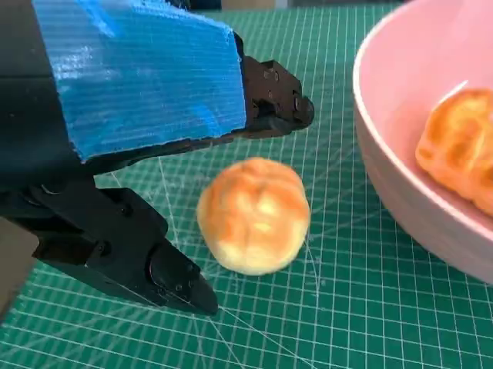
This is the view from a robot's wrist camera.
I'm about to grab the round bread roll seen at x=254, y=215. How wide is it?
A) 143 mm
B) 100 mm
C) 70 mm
C

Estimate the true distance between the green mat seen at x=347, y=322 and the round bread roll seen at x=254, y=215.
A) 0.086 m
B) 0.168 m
A

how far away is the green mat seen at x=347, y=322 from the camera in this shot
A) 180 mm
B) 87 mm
A

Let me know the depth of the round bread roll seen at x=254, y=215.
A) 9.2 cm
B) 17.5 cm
B

